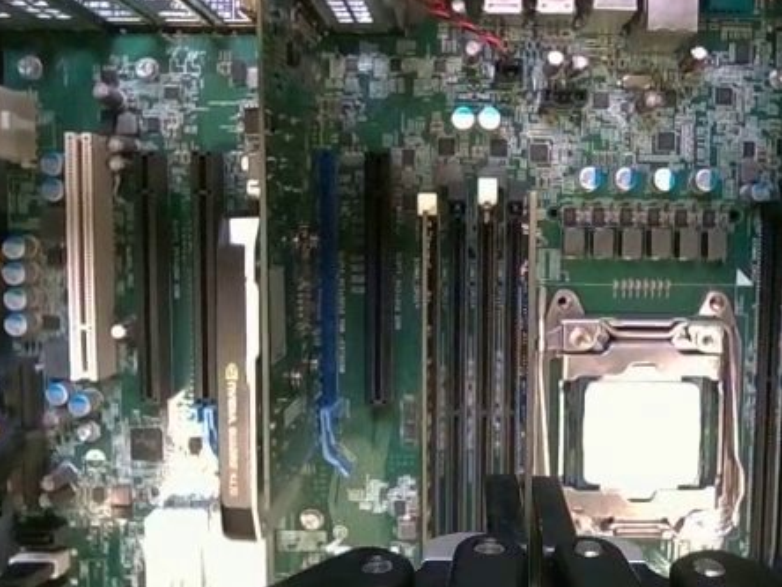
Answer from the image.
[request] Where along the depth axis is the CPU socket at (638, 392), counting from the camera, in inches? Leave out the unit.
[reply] 9.9
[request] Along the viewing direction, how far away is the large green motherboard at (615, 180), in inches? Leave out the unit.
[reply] 9.7
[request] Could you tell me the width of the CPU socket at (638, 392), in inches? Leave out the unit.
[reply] 2.9
